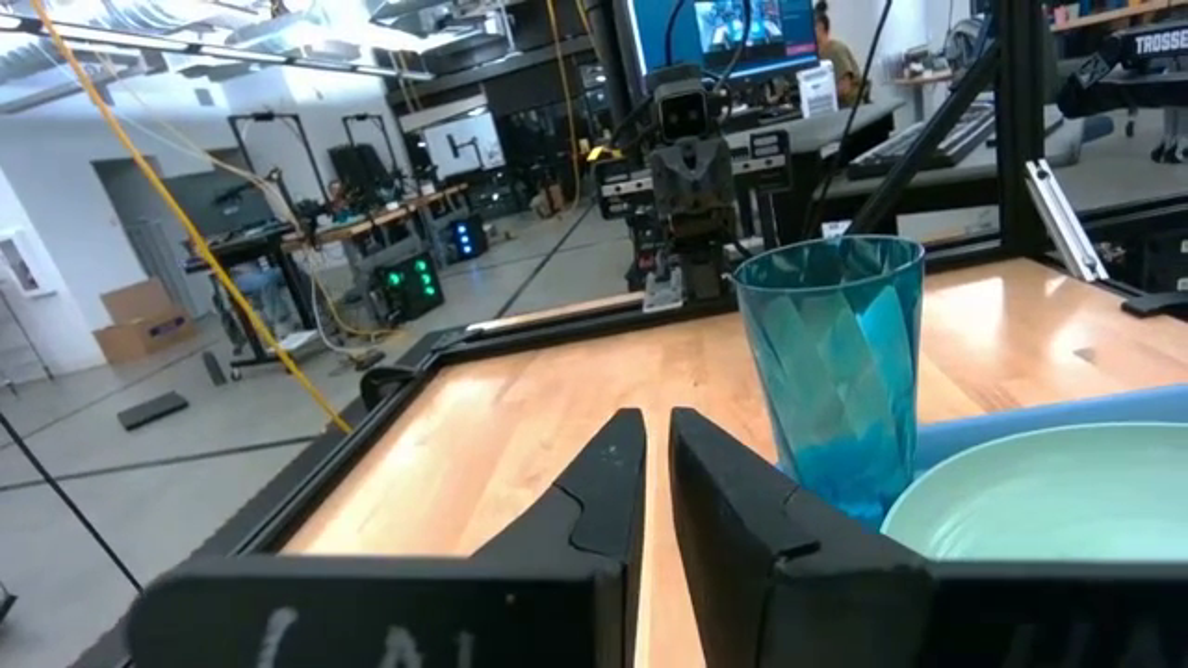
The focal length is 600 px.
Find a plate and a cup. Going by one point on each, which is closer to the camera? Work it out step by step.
Plate: at (1070, 492), depth ≈ 31.1 cm
Cup: at (830, 290), depth ≈ 26.2 cm
Depths: 26.2 < 31.1
Closer: cup
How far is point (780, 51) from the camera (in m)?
1.34
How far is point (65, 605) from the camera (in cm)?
215.2
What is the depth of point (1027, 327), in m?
0.52
